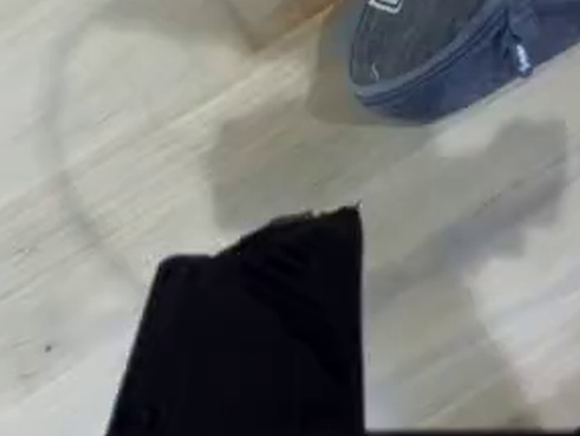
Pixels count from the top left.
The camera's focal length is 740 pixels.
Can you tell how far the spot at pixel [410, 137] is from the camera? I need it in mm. 403 mm
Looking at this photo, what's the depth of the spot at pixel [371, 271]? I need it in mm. 417 mm
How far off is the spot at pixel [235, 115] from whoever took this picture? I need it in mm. 399 mm
